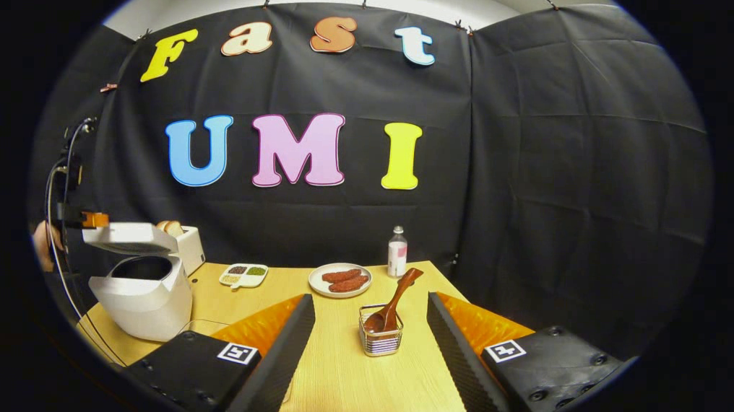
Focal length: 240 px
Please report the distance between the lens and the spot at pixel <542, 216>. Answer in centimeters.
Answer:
roughly 71.4cm
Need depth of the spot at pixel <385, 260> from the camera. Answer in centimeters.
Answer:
roughly 103.2cm
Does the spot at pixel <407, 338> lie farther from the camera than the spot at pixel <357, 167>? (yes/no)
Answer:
no
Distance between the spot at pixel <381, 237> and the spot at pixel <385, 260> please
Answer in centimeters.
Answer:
roughly 13.6cm
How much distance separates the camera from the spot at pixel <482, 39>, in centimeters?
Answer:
roughly 82.3cm
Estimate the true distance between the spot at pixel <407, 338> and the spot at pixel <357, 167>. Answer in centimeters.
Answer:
roughly 71.0cm
